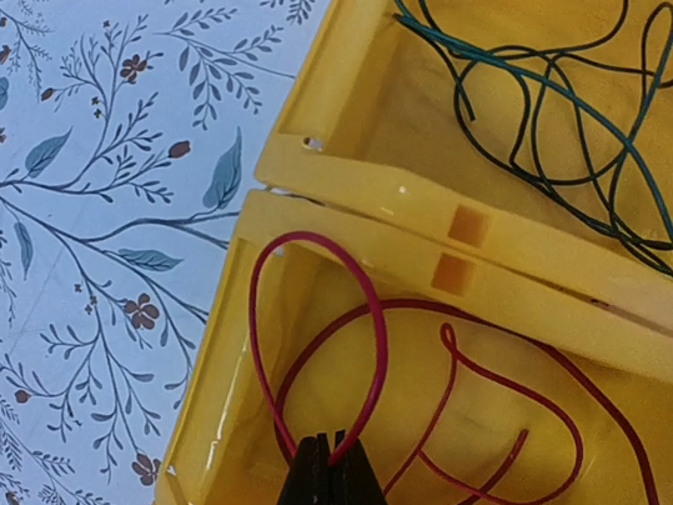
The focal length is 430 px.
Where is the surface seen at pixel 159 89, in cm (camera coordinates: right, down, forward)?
(-7.5, -6.8, 16.0)

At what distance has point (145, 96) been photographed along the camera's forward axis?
16.0cm

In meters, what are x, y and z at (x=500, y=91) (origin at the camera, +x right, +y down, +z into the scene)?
(0.064, -0.061, 0.148)

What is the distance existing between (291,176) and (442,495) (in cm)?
13.8

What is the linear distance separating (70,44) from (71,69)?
15mm

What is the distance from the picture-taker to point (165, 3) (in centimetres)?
15.9

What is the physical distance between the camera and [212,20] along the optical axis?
15.8 centimetres

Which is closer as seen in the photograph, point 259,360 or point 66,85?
point 259,360

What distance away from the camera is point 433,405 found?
152mm

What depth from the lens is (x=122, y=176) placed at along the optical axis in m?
0.161

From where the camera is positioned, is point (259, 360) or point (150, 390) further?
point (150, 390)

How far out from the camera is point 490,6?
5.80 inches

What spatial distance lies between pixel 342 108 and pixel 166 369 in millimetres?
124

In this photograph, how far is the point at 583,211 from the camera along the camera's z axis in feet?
0.477

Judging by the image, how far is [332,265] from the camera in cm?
15.3

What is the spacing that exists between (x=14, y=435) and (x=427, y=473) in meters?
0.209

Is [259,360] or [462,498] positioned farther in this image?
[462,498]

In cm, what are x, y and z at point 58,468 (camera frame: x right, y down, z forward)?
(-14.2, 11.3, 16.7)

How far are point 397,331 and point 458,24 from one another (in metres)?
0.123

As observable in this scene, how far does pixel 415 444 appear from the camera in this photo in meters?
0.153

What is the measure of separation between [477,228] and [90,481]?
0.210 m
